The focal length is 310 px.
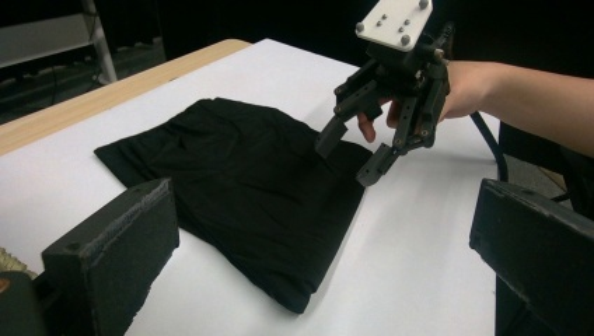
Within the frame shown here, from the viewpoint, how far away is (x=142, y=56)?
81.08 inches

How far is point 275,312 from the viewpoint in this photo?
9.48 inches

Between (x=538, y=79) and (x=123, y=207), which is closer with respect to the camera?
(x=123, y=207)

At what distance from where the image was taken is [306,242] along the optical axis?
276mm

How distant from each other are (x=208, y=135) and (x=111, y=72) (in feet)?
5.502

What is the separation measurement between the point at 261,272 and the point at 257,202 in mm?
77

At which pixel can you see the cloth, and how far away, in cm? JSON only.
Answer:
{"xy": [238, 189], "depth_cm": 31.1}

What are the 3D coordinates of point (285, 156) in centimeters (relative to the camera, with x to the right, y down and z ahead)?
(-1.5, -1.5, 36.7)

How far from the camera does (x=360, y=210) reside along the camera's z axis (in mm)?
333

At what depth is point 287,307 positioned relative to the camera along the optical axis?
0.234 meters

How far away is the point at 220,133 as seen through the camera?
0.379 meters

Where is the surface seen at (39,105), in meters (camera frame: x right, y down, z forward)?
(-1.302, -0.317, 1.526)

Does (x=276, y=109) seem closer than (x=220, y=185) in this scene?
No

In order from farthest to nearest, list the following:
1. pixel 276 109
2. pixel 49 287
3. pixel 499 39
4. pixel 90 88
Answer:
pixel 90 88 → pixel 499 39 → pixel 276 109 → pixel 49 287

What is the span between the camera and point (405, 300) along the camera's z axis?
0.859 feet

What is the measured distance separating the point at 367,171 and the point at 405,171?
14.3cm

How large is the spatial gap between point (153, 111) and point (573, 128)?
52.8 cm

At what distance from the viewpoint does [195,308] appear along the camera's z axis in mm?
236
